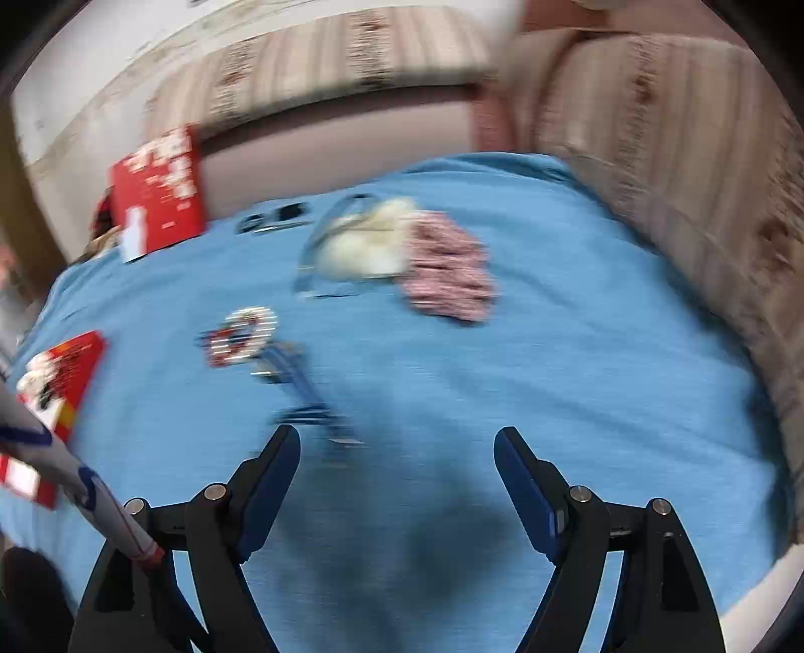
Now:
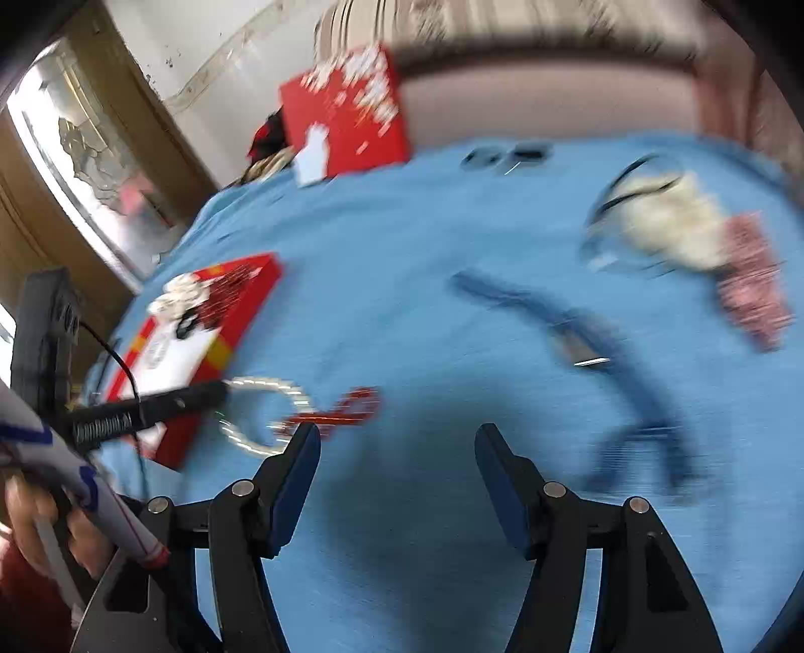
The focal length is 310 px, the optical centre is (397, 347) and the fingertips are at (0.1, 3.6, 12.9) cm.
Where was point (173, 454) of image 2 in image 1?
[48, 496]
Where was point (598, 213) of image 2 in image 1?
[306, 256]
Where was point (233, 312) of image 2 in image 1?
[74, 381]
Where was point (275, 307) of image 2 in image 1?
[102, 373]
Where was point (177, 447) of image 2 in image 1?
[50, 491]
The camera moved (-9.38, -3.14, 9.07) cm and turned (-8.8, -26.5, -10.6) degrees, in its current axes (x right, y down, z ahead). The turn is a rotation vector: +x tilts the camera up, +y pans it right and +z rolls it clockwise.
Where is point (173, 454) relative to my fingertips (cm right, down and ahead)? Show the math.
In image 1: (48, 496)
Lens distortion: too large to triangulate
Depth ≈ 21.5 cm
Right of the camera ≈ -20.5 cm
Down from the camera ≈ 9.8 cm
From the fingertips = (right, down, depth) - fingertips = (-20.5, 9.8, 21.5) - (0.1, 3.6, 12.9) = (-20.6, 6.2, 8.6) cm
Is that point where the fingertips would close? no
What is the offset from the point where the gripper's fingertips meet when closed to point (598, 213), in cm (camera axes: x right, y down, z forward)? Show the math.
In image 1: (306, 256)
Lens distortion: too large to triangulate
Depth ≈ 19.8 cm
Right of the camera ≈ 16.6 cm
Down from the camera ≈ -11.0 cm
From the fingertips = (right, down, depth) - fingertips = (16.6, -11.0, 19.8) - (0.1, 3.6, 12.9) = (16.5, -14.6, 6.9) cm
Is that point where the fingertips would close? no
